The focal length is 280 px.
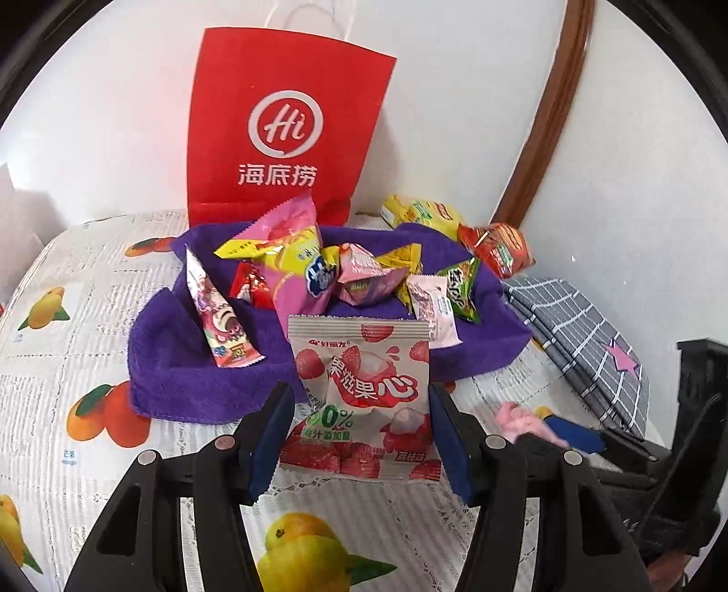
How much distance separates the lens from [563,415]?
23.3cm

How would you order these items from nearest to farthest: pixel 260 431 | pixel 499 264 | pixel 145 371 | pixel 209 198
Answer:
pixel 260 431
pixel 145 371
pixel 209 198
pixel 499 264

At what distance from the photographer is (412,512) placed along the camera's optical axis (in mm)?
144

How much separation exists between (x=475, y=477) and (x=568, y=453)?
0.032 metres

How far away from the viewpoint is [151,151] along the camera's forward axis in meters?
0.277

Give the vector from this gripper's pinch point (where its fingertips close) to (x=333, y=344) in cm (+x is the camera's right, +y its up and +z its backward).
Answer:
(-1.1, 2.3, 1.0)

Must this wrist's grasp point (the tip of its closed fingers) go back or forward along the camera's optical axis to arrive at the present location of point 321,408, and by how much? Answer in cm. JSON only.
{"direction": "back", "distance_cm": 3.3}

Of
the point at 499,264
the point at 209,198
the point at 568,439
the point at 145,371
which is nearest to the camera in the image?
the point at 145,371

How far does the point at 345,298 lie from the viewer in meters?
0.265

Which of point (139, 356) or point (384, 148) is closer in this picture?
point (139, 356)

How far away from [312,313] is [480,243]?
13.33 inches

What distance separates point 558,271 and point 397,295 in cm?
51.2

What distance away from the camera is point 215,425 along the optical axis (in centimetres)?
15.7

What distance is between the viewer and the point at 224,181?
27.6 centimetres

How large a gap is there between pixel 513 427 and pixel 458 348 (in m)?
0.083

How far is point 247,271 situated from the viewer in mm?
240

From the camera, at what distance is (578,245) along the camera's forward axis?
0.485 metres

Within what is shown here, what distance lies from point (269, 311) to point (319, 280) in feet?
0.200

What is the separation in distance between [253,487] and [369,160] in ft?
1.644

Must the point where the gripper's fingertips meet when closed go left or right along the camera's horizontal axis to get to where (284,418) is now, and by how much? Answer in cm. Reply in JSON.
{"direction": "left", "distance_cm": 2.9}

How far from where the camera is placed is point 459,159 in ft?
1.637

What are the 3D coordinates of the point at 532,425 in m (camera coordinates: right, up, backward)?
(0.111, -0.070, -0.145)

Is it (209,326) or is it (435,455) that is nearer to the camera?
(435,455)

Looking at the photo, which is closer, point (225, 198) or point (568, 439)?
point (568, 439)

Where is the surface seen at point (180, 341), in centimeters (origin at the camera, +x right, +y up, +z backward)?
(-12.0, -1.7, -16.0)

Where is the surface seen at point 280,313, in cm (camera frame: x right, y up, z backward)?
(-6.0, 0.3, -20.6)

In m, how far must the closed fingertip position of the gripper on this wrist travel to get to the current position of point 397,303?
0.180
